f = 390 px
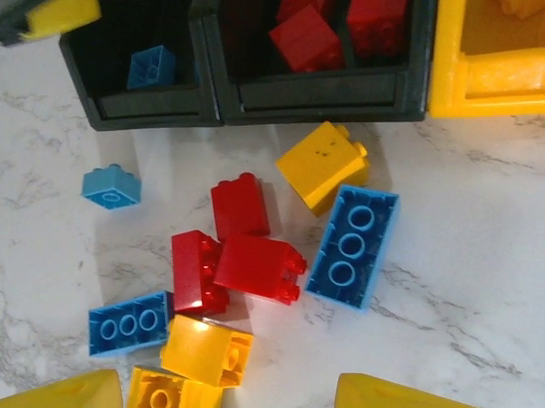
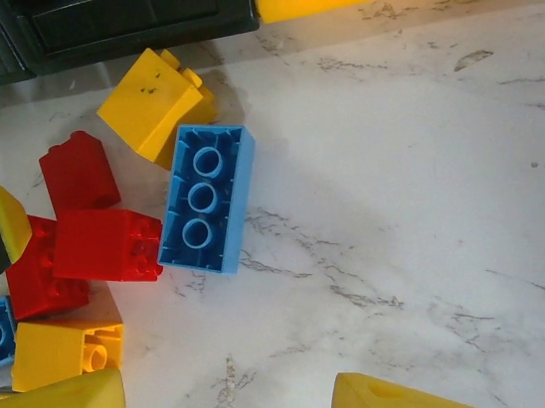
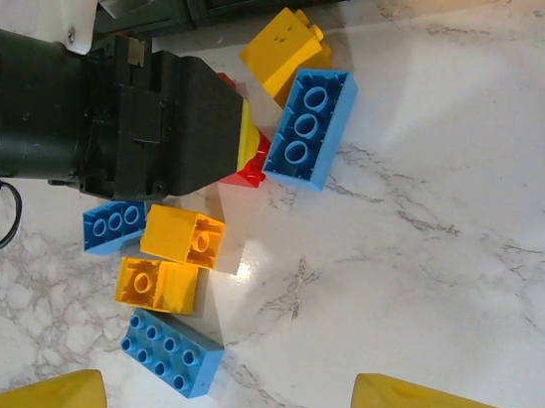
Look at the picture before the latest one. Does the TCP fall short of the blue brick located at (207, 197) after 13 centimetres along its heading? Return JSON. {"value": false}
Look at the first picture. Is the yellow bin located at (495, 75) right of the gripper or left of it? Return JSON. {"value": "right"}
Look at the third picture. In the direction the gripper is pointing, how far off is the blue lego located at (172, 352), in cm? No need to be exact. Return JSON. {"value_cm": 11}
